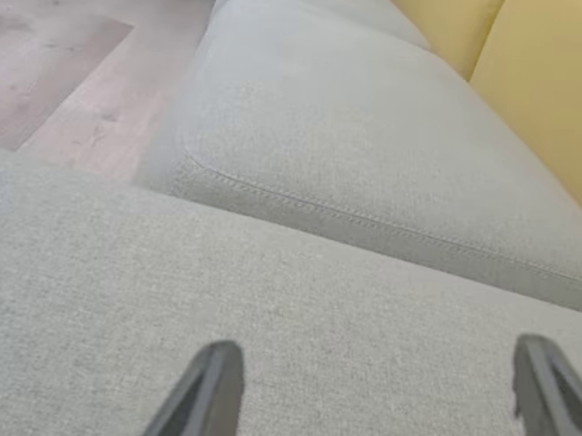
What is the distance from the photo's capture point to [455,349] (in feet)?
1.257

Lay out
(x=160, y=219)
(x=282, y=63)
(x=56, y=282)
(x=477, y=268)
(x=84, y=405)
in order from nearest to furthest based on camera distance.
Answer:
(x=84, y=405)
(x=56, y=282)
(x=160, y=219)
(x=477, y=268)
(x=282, y=63)

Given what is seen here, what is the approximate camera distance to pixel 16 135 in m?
1.375

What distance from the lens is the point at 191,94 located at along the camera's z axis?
2.726 feet

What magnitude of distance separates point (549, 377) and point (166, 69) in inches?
82.45

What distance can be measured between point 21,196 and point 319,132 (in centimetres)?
38.6

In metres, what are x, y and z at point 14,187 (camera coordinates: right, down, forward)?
(-0.164, -0.017, 0.435)

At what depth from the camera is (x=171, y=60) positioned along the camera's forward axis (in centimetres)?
220.2

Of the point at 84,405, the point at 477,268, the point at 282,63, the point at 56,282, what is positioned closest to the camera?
the point at 84,405

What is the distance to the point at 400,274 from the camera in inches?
18.79

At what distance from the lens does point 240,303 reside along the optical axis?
368 millimetres

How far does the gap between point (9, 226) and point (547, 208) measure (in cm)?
61.1

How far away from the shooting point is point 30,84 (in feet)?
5.389

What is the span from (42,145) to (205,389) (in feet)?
4.518

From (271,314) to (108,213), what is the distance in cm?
13.4

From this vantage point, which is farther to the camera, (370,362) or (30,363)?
(370,362)

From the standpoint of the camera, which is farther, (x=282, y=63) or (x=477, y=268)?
(x=282, y=63)

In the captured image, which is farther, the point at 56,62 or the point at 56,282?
the point at 56,62

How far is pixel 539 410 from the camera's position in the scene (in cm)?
8.7

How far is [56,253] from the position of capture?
36.9 cm

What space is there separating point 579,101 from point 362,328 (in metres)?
0.882

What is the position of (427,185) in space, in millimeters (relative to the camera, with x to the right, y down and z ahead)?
(144, -34, 723)

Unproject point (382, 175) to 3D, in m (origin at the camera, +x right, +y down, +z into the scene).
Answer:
(0.095, -0.043, 0.715)
